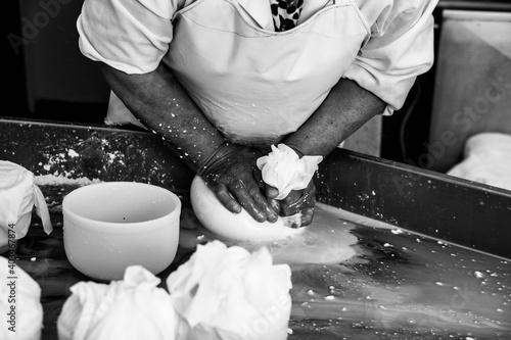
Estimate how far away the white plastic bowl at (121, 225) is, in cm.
124.3
